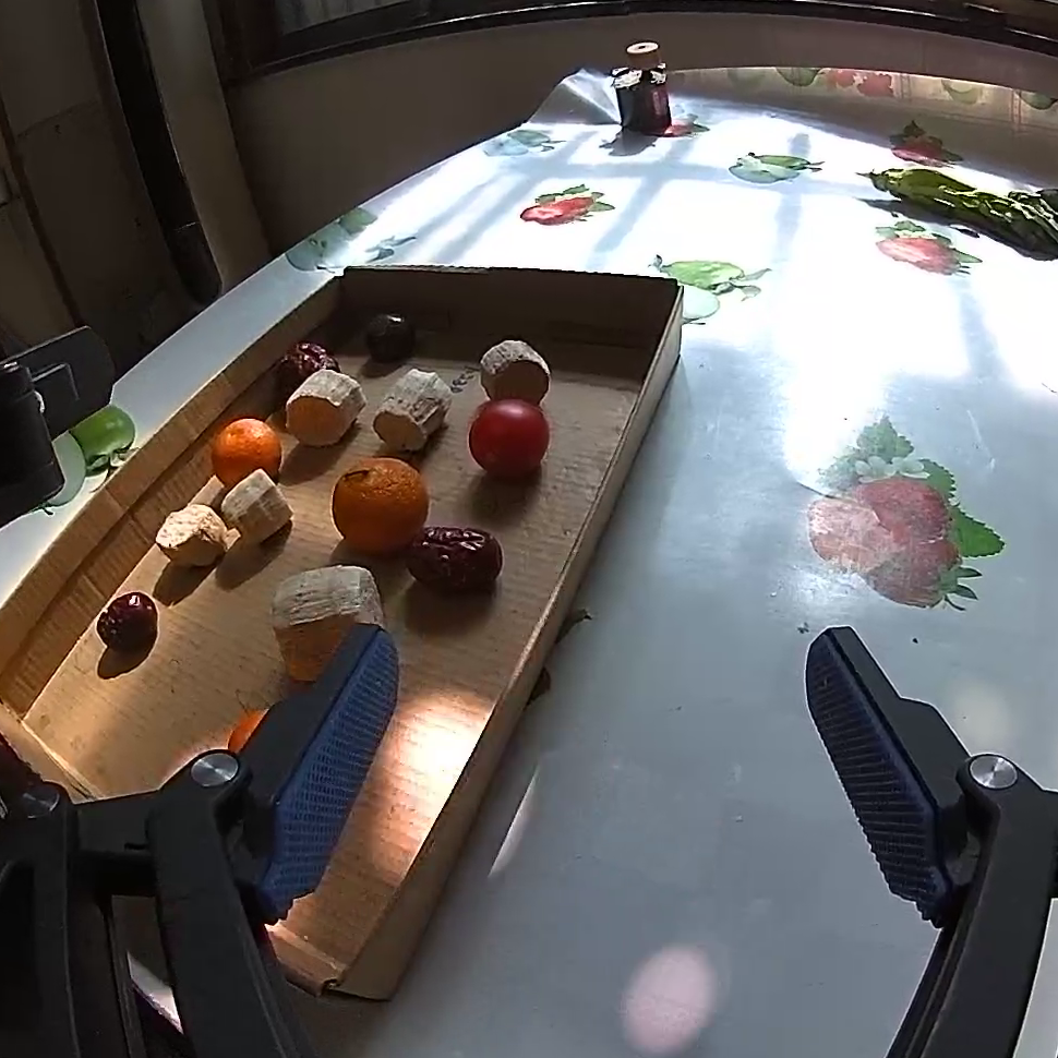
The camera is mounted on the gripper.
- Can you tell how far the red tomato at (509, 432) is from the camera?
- 0.246 m.
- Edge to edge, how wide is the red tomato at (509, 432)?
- 0.030 m.
